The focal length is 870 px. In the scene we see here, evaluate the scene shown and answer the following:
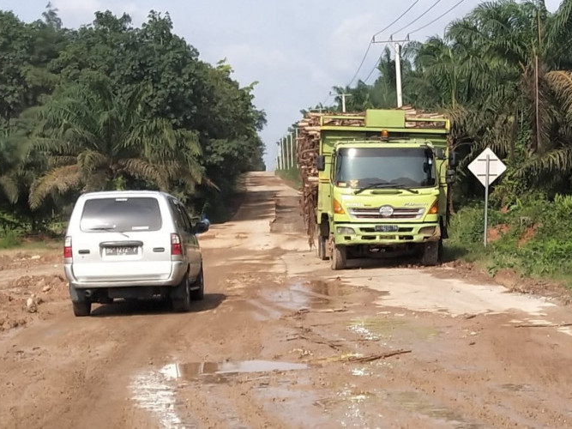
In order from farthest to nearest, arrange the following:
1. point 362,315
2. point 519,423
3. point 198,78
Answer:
1. point 198,78
2. point 362,315
3. point 519,423

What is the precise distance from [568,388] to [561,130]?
2082cm

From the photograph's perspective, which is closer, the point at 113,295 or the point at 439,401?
the point at 439,401

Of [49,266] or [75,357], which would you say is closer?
[75,357]

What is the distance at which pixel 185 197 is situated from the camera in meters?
40.8

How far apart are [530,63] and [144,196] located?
1680 cm

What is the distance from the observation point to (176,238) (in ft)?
40.8

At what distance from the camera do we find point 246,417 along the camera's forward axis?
260 inches

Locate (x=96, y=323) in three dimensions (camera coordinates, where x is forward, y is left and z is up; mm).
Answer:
(12035, 2632, -1518)

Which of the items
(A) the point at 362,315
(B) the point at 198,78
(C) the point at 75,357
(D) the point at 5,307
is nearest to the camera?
(C) the point at 75,357

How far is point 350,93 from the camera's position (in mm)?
66604

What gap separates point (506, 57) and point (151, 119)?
16.6 metres

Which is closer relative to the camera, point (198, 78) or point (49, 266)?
point (49, 266)

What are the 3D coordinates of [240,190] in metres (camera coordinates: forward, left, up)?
(66.08, 3.47, 1.87)

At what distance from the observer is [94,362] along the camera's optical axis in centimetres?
907

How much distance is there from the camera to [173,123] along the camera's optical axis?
4303cm

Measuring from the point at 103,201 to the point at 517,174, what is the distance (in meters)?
18.9

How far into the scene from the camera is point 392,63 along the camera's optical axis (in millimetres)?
53190

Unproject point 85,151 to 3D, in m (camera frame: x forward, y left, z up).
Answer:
(35.32, 8.18, 2.57)

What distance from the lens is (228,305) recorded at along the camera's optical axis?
1372 cm

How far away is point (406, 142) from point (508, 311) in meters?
7.65

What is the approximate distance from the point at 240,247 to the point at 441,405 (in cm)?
2414

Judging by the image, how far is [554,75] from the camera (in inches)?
995
